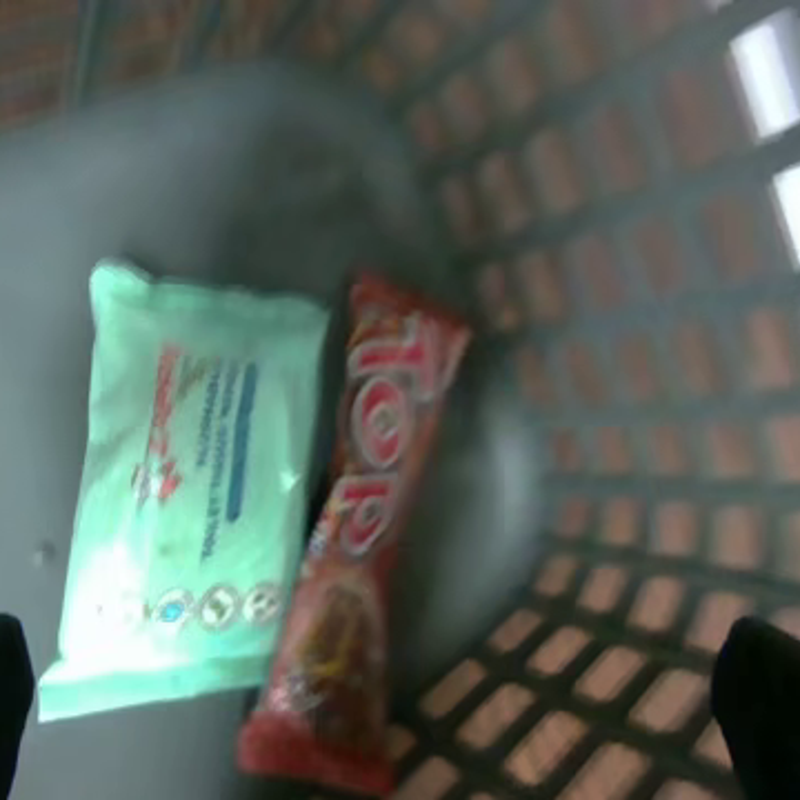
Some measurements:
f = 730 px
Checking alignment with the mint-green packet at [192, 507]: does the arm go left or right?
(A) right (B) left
B
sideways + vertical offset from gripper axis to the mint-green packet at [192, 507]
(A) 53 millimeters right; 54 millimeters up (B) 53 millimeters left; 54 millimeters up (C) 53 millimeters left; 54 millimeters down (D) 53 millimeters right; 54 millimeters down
C
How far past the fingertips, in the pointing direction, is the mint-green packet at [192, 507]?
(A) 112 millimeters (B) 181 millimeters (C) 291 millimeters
A
